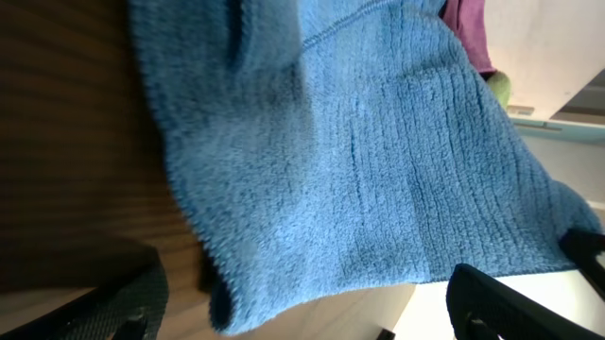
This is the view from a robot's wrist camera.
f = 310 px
(1) The cloth seen at (357, 178), left or right of the fingertips, and how much (millimeters)?
Solution: 33 to the right
